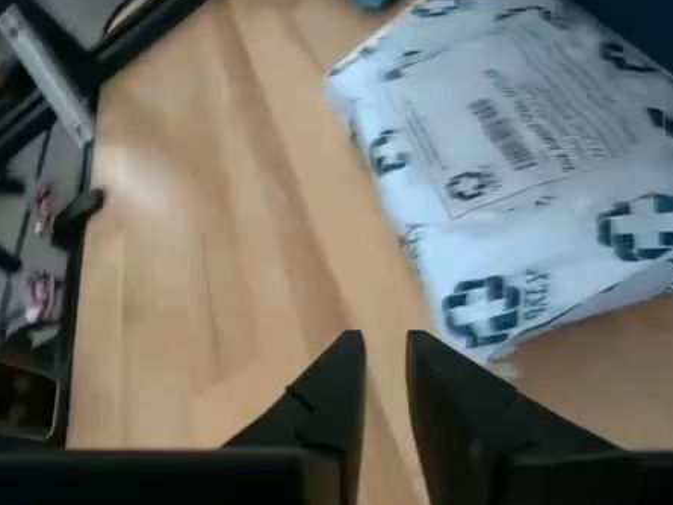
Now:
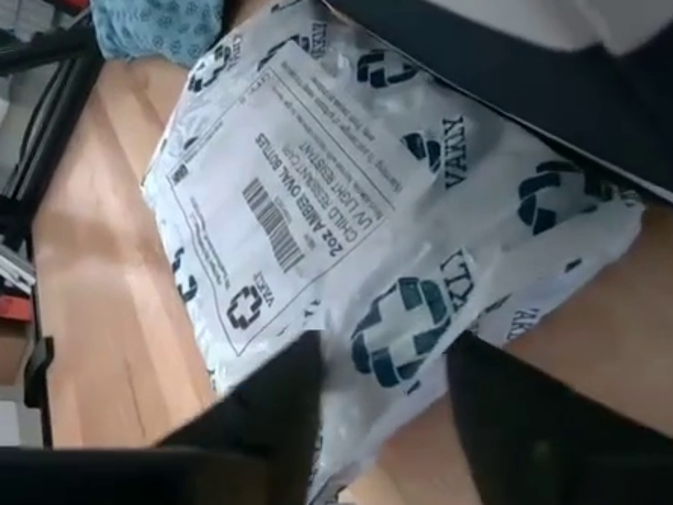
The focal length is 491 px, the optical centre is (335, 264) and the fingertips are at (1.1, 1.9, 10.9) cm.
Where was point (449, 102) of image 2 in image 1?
out of view
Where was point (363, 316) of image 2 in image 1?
[607, 210]
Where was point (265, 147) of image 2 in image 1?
[496, 79]
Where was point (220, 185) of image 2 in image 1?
[441, 94]
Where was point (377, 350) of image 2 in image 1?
[621, 234]
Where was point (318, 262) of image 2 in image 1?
[550, 171]
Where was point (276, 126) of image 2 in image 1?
[513, 66]
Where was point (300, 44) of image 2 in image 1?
[542, 15]
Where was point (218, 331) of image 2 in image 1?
[432, 198]
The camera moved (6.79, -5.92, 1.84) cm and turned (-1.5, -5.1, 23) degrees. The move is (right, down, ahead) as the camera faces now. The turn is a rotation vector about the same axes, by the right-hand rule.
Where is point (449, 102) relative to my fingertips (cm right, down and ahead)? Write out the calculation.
In image 1: out of view, so can't triangulate
Estimated depth ≈ 13.0 cm
Right of the camera = (x - centre x) × depth / focal length = (449 - 335) × 13.0 / 491 = 3.0 cm
Down from the camera = (y - centre y) × depth / focal length = (102 - 264) × 13.0 / 491 = -4.3 cm
From the fingertips = (right, down, depth) - fingertips = (3.0, -4.3, 13.0) - (1.1, 1.9, 10.9) = (1.9, -6.2, 2.1) cm
Between the fingers? no
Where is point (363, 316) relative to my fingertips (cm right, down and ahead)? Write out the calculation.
In image 1: (607, 210)
Lens distortion: small
With the camera's turn undone = (607, 210) rotated by (1.5, 5.1, -23) degrees = (619, 77)
Parallax in x = 619 - 363 = 256 px
Pixels from centre = 619 - 335 = 284 px
Depth = (focal length × move right - pixels from centre × move ahead) / parallax = (491 × 6.79 - 284 × 1.84) / 256 = (3333.89 - 522.56) / 256 = 2811.33 / 256 = 11.0 cm
Right of the camera = (x - centre x) × depth / focal length = (363 - 335) × 11.0 / 491 = 0.6 cm
Down from the camera = (y - centre y) × depth / focal length = (316 - 264) × 11.0 / 491 = 1.2 cm
From the fingertips = (right, down, depth) - fingertips = (0.6, 1.2, 11.0) - (1.1, 1.9, 10.9) = (-0.5, -0.7, 0.1) cm
Between the fingers? yes
